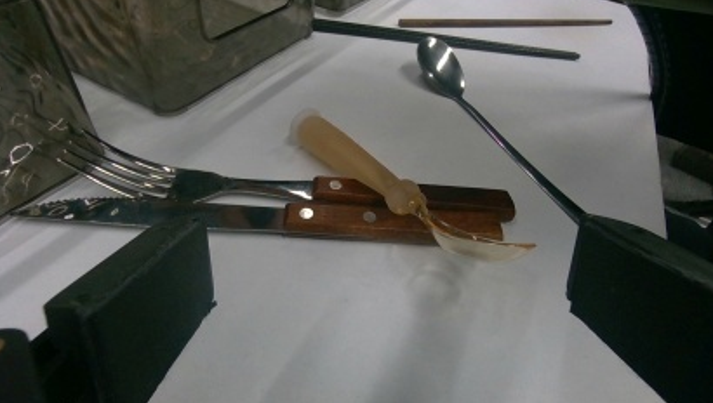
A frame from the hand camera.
From the camera's point of view, is the shiny steel spoon at x=442, y=66 or point x=550, y=294 farther away?
shiny steel spoon at x=442, y=66
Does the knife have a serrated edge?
Yes, it has teeth near the tip.
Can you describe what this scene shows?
Various utensils lie on a white surface, including a fork and a serrated knife with brown handles, a long-handled metal spoon, and a see-through amber spoon with a thick tan handle resting across the other handles. Smoky see-through containers and a couple of thin sticks are behind them. Two dark gripper fingers reach in from the lower left and right.
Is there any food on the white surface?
No, no food is visible.
